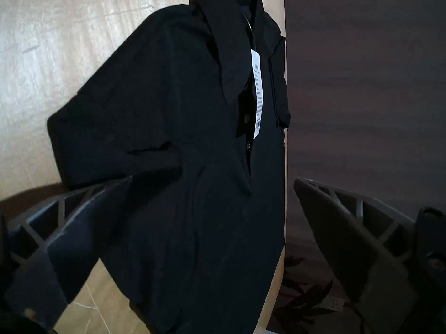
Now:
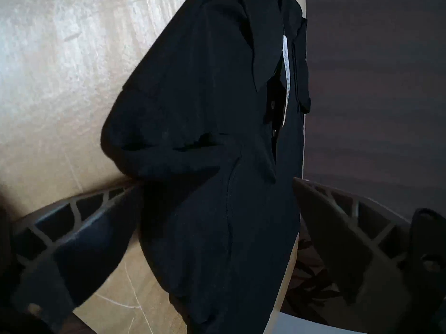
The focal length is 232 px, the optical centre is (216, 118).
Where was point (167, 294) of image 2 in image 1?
[127, 299]
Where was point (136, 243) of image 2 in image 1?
hidden
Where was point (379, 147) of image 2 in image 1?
[365, 163]
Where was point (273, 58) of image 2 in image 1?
[243, 73]
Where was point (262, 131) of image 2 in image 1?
[234, 143]
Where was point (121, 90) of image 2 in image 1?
[73, 96]
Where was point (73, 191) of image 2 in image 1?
[27, 187]
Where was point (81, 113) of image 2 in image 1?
[36, 117]
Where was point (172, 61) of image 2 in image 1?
[128, 72]
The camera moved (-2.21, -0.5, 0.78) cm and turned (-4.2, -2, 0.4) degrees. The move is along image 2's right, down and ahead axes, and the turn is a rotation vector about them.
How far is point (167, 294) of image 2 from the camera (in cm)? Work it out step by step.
Match in image 1: (127, 299)
Lens distortion: too large to triangulate
Estimated depth: about 14.5 cm
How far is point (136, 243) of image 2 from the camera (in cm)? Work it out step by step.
Match in image 1: hidden, so can't triangulate
Estimated depth: about 11.9 cm
